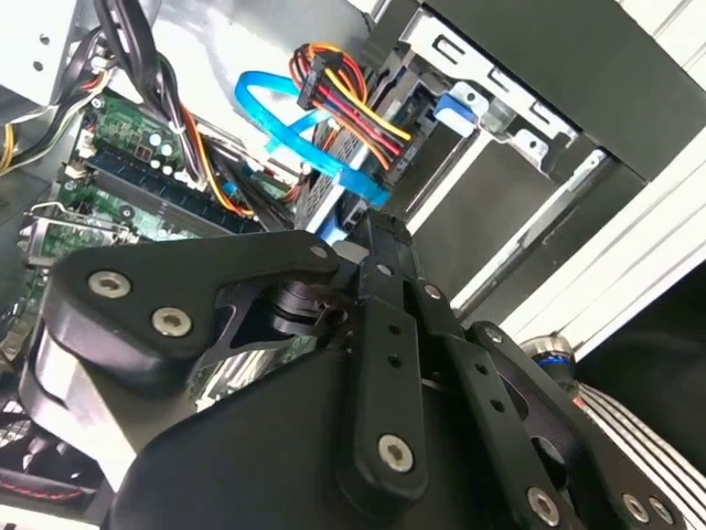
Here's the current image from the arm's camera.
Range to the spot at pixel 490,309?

Approximately 8.5 inches.

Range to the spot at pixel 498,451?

Approximately 2.9 inches.

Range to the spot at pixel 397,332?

Approximately 3.6 inches.

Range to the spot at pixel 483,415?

Approximately 3.1 inches.

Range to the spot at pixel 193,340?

Approximately 2.8 inches.

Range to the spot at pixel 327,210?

Approximately 8.3 inches.

